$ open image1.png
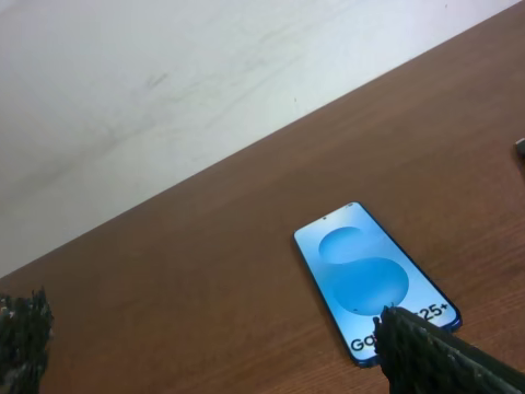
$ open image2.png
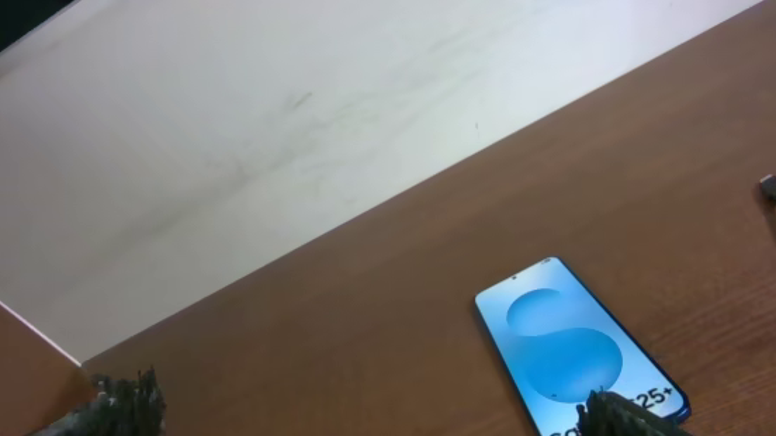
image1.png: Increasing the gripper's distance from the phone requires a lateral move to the left.
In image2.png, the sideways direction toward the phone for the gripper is right.
